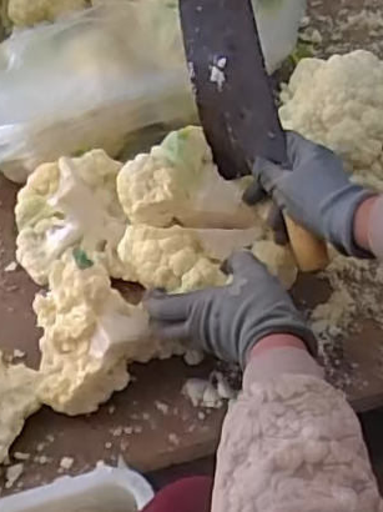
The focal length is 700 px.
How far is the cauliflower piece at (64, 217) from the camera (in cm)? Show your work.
Edges: (45, 163), (45, 285)
Actual size: about 12.7 cm
Size in pixels = 285 - 163 = 122 px
Depth = focal length * actual size / size in pixels = 700 * 12.7 / 122 = 72.9 cm
